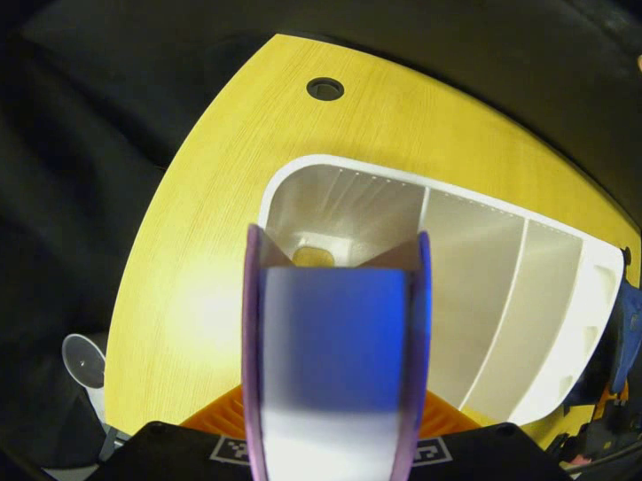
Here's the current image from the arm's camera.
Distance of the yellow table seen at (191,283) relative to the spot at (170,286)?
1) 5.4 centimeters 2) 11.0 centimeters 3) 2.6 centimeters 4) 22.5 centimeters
3

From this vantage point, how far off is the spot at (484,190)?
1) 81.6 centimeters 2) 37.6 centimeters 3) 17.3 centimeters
2

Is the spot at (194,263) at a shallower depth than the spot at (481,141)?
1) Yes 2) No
1

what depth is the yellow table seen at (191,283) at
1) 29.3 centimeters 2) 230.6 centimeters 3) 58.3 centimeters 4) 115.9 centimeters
1

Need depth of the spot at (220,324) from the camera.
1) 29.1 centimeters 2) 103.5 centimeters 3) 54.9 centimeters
1

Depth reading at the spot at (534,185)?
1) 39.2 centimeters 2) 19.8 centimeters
1

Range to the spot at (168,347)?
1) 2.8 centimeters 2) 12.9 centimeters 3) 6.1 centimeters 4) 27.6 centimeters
4

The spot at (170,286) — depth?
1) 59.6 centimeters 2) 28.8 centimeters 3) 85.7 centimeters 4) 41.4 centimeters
2

